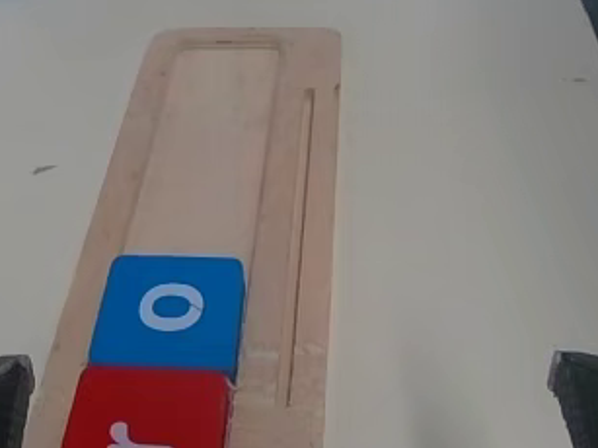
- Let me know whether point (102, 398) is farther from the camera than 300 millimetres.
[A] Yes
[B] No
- [B] No
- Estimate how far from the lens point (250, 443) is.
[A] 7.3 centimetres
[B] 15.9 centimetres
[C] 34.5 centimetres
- [B] 15.9 centimetres
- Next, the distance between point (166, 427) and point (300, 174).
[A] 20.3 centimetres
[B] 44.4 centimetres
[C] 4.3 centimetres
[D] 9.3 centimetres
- [D] 9.3 centimetres
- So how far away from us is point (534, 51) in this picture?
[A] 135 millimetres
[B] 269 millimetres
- [B] 269 millimetres
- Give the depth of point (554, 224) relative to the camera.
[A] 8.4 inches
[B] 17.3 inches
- [A] 8.4 inches
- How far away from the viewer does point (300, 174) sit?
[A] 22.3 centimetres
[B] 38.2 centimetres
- [A] 22.3 centimetres
